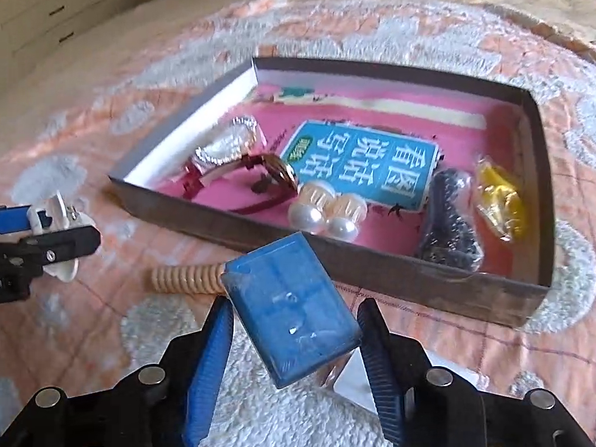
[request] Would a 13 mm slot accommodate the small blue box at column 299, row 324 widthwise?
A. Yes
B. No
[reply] B. No
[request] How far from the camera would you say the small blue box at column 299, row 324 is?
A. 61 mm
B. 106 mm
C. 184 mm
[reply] B. 106 mm
